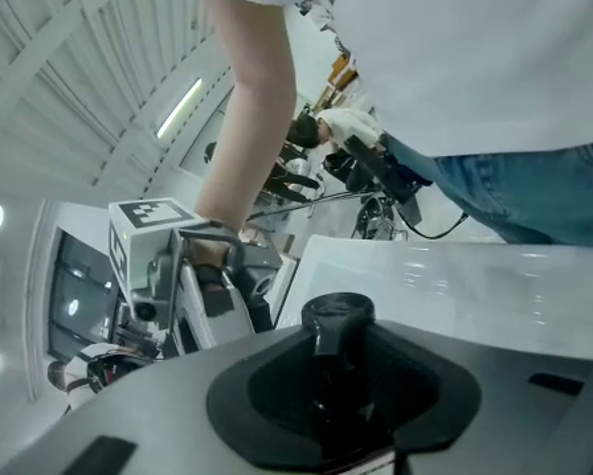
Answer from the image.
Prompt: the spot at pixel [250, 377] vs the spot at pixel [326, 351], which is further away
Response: spot at pixel [326, 351]

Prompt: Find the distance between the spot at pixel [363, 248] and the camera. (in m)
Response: 0.425

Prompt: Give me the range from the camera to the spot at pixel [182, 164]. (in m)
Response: 4.169

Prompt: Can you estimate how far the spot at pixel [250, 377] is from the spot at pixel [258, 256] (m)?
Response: 0.136

